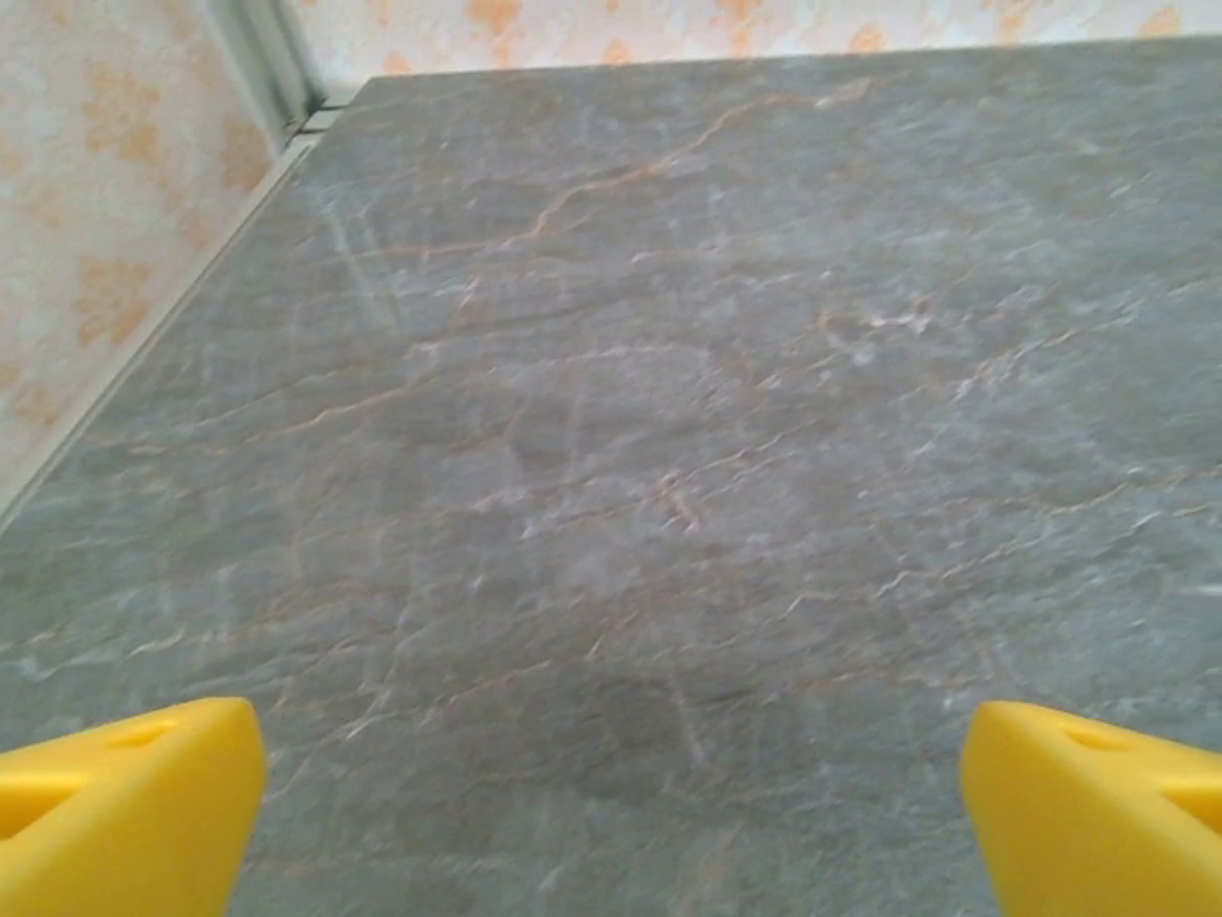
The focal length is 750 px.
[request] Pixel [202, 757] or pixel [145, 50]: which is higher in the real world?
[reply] pixel [202, 757]
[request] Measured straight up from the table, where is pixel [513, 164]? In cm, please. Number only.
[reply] 0.0
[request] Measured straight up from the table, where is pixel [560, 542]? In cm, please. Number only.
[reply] 0.0
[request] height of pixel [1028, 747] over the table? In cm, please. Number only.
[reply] 9.2
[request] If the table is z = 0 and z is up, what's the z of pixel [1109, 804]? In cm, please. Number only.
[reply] 10.1
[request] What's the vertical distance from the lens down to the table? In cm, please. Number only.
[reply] 18.1
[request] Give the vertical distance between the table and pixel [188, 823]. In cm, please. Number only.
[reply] 9.9
